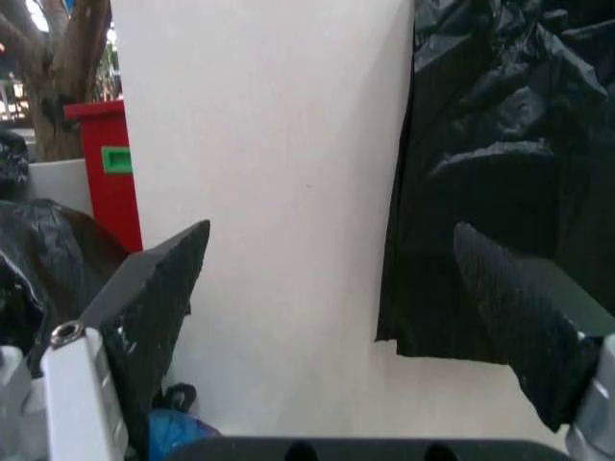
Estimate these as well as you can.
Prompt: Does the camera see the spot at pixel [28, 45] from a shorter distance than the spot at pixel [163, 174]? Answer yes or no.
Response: no

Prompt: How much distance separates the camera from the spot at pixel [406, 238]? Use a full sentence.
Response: The camera's distance to the spot at pixel [406, 238] comes out to 448 mm.

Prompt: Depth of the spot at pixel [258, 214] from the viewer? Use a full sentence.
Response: Relative to the camera, the spot at pixel [258, 214] sits at a depth of 506 mm.

